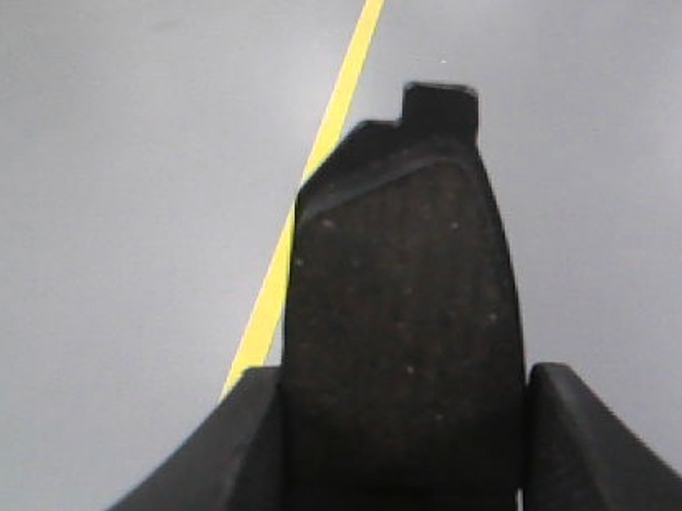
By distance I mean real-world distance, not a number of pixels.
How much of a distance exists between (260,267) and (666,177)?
925mm

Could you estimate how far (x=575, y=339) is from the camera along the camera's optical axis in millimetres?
1466

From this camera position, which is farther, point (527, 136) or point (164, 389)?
point (527, 136)

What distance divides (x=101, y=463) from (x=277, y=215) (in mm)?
633

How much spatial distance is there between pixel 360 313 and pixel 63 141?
6.683 ft

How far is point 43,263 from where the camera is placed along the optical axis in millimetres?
1698

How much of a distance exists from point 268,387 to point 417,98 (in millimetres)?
55

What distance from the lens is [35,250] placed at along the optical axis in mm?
1730

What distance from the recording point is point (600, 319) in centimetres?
149.6

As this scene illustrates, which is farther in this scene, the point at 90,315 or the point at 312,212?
the point at 90,315

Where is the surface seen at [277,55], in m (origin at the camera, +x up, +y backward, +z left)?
(0.560, -2.276, 0.177)

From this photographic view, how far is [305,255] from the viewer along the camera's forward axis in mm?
127

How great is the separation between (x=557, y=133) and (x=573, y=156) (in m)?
0.10

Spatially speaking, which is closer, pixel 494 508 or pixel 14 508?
pixel 494 508

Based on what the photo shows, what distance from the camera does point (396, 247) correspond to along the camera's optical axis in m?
0.12

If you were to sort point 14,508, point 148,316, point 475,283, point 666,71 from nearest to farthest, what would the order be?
point 475,283, point 14,508, point 148,316, point 666,71

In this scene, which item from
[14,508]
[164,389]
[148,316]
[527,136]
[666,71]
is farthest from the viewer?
[666,71]

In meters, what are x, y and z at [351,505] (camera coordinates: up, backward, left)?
(-0.040, -0.132, -0.002)

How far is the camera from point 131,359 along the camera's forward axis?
4.878ft

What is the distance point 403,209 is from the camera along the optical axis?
0.12 metres

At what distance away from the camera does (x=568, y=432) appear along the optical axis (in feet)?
0.31

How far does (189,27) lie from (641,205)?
1425 millimetres

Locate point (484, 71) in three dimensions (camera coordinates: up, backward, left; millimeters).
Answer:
(496, -2158, -386)
